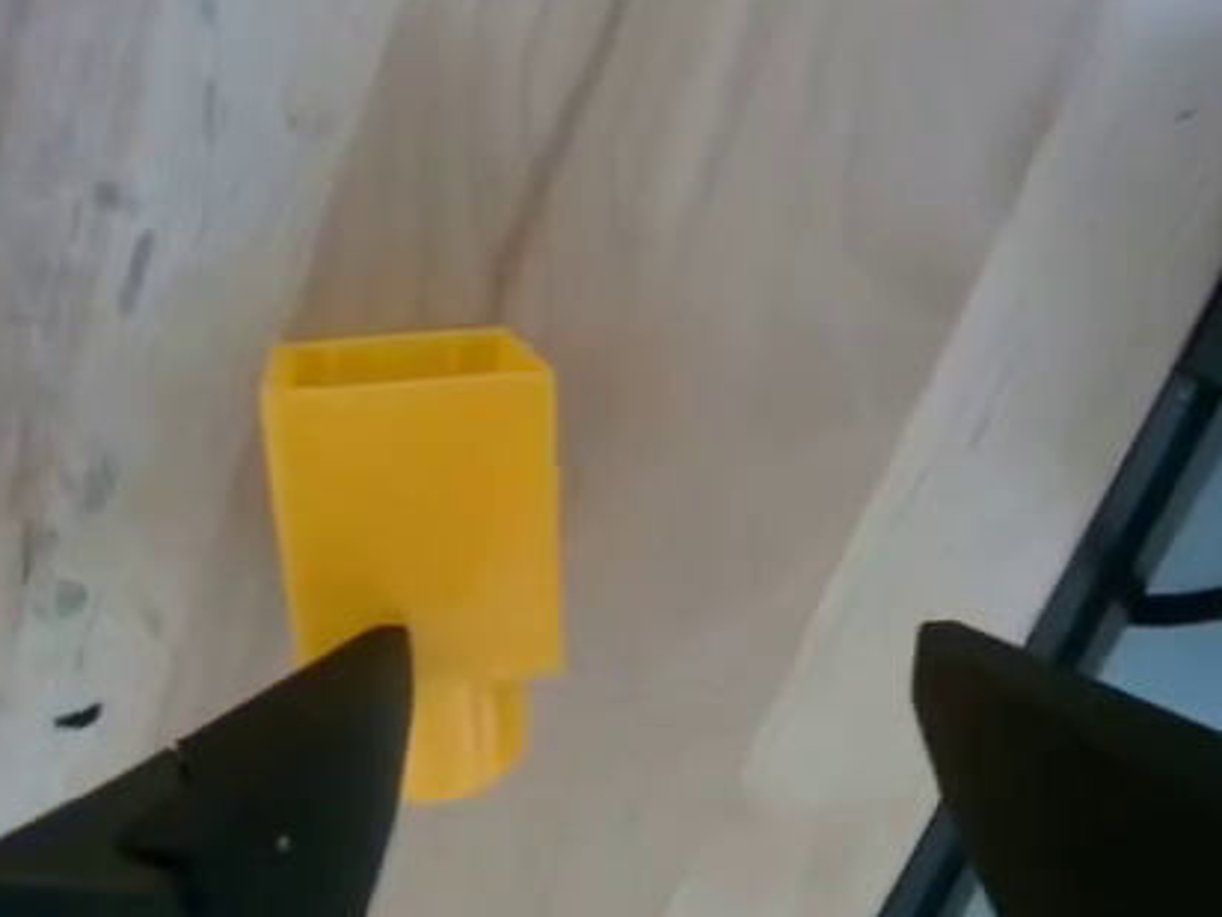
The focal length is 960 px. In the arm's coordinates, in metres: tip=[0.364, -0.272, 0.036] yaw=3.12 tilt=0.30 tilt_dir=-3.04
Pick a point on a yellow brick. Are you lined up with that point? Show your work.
Yellow brick: at (416, 553)
Spot straight below the gripper: (561, 540)
Gap right in the picture ≈ -0.025 m
Gap up in the picture ≈ 0.013 m
Picture right, in the arm's axes = (cos(yaw), sin(yaw)) = (cos(3.12), sin(3.12)) = (-1.000, 0.022)
Picture up, in the arm's axes = (-sin(yaw), cos(yaw)) = (-0.022, -1.000)
Move = gap right × picture right + gap up × picture up = -0.025 × (-1.000, 0.022) + 0.013 × (-0.022, -1.000) = (0.025, -0.014) m
Target = tip + move = (0.364, -0.272) + (0.025, -0.014) = (0.389, -0.286) m
Distance to move = √(0.025² + (-0.014)²) = 0.029 m
Lined up (within 0.02 m)? 0.029 ≥ 0.02, so no
